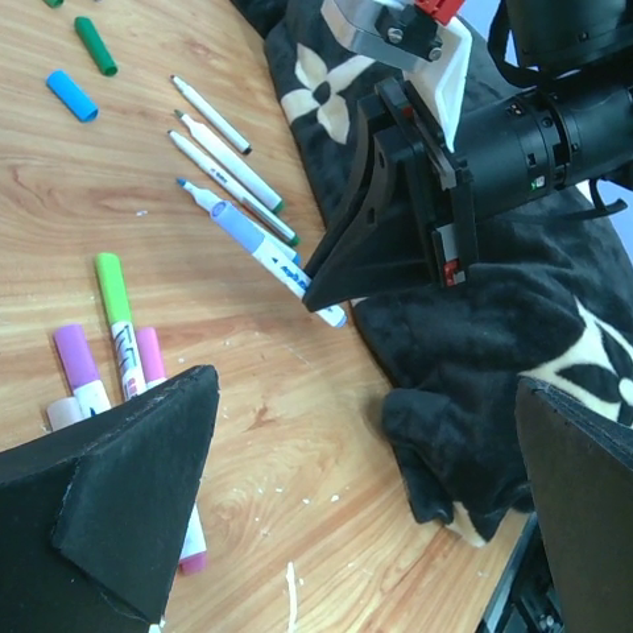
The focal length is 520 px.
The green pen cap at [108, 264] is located 19 cm from the end effector's fingertips.
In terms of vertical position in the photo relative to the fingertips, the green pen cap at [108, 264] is further up.
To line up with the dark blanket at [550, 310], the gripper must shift right.
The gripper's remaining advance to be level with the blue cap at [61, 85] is 23 cm.
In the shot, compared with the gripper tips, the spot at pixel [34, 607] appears lower.
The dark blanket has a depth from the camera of 38 cm.
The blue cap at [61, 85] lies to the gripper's left.
